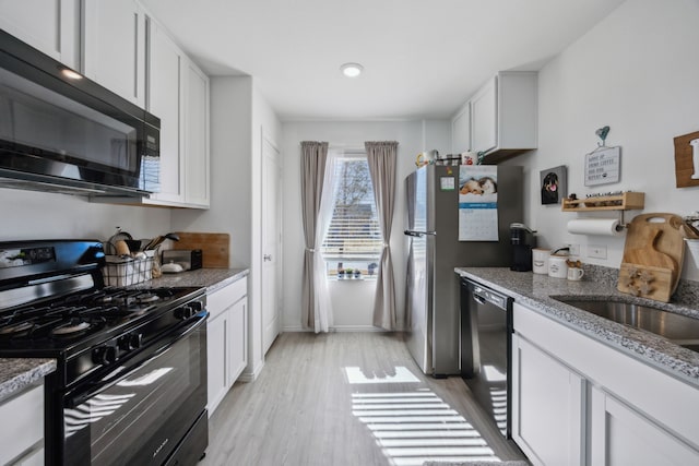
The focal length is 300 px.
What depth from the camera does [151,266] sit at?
1.92 m

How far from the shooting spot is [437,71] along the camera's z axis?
2.40m

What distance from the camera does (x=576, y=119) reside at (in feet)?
6.63

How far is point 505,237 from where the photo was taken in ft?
8.07

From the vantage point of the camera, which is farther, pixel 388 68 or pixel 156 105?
pixel 388 68

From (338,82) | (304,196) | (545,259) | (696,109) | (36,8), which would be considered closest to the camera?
(36,8)

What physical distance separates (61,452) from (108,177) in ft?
3.25

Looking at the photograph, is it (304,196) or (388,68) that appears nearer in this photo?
(388,68)

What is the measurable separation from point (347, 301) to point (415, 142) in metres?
2.01

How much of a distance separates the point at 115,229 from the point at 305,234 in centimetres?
182

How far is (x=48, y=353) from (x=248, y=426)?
1419 mm

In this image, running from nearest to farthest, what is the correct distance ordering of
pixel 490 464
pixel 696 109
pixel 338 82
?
pixel 696 109 → pixel 490 464 → pixel 338 82

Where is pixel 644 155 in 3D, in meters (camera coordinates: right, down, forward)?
(1.52, -0.40, 1.56)

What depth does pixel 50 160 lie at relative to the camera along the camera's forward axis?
1.03 metres

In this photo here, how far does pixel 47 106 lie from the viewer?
102 centimetres

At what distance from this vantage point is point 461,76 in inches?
98.4

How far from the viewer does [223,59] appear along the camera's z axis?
2.22 m

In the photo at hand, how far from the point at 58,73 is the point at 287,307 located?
9.41ft

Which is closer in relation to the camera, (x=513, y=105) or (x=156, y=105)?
(x=156, y=105)

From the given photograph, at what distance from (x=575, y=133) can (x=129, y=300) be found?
2.75m

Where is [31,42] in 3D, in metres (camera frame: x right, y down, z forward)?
(-1.11, -0.66, 1.05)

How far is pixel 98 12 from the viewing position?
1.35m

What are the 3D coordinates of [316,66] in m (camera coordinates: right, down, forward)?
(-0.25, -1.27, 2.30)
